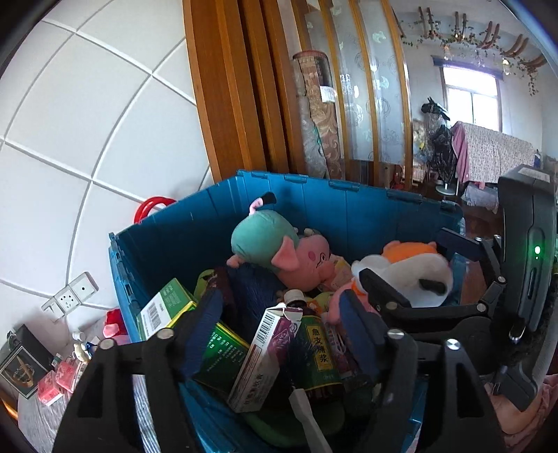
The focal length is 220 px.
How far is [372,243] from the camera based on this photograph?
0.387 metres

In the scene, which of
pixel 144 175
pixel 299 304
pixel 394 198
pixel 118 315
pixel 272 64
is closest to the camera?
pixel 299 304

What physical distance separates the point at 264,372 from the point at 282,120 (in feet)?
2.968

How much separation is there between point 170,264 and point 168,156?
379 mm

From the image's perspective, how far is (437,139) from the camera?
4.723ft

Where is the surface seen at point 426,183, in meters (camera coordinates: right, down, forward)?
(1.535, -0.532, 1.784)

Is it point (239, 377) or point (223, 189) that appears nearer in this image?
point (239, 377)

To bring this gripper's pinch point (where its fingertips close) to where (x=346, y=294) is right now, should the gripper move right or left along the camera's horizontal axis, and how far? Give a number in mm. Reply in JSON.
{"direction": "right", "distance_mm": 36}

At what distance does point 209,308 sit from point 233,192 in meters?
0.494

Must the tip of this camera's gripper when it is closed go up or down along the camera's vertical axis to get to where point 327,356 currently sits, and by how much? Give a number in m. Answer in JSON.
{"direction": "down", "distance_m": 0.092}

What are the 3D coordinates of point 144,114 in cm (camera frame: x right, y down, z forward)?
(-41.4, -37.8, 49.5)

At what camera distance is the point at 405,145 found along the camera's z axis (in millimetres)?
907

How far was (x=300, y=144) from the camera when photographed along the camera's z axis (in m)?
0.911

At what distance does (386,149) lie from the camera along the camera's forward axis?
101.6 cm

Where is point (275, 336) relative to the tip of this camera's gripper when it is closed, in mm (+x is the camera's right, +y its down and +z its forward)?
(-2, 41, 18)

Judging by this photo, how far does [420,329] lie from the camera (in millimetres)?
89

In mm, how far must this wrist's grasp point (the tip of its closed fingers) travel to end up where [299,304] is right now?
128

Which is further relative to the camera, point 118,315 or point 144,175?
point 144,175

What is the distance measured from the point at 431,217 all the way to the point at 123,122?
0.794m

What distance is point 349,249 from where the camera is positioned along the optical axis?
16.85 inches

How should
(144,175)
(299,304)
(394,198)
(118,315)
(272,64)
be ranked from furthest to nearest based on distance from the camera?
(272,64), (144,175), (118,315), (394,198), (299,304)

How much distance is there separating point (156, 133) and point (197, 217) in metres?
0.347

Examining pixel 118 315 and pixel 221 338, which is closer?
pixel 221 338

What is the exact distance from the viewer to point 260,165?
77.1 cm

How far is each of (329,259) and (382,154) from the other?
95.5cm

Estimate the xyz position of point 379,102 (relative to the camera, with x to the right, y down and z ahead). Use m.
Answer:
(0.538, -0.701, 0.881)

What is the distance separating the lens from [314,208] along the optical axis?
44.0 centimetres
